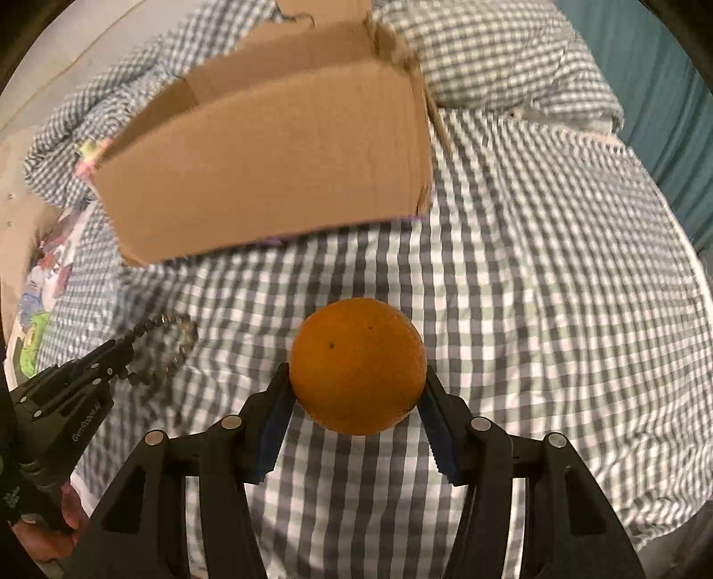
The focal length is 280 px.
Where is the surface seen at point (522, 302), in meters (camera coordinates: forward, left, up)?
(0.190, -0.133, -0.004)

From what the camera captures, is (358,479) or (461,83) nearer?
(358,479)

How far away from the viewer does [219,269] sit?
0.271 metres

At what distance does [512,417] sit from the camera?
0.494ft

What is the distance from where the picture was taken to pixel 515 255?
0.688 feet

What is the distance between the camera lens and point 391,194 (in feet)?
0.631

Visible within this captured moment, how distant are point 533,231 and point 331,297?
198 millimetres

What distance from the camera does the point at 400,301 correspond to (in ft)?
0.684

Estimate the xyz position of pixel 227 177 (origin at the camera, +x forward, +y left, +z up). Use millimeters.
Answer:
(181, 97, 92)

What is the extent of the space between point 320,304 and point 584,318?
0.725 feet

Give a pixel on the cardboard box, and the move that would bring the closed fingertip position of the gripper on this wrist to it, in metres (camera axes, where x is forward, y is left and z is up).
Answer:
(268, 169), offset (0.048, 0.063, 0.129)

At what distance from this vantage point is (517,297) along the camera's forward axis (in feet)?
0.633

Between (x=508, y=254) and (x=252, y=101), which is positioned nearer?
(x=252, y=101)

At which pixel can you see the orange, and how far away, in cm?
[357,365], 9.2 cm

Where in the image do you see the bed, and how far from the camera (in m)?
[557, 290], 0.184 m

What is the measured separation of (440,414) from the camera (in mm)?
84

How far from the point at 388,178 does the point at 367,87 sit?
0.224 ft

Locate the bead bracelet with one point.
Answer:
(174, 343)

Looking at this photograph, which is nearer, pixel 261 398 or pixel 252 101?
pixel 261 398

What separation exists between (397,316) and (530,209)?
22.4cm

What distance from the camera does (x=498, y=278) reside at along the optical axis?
20.3cm
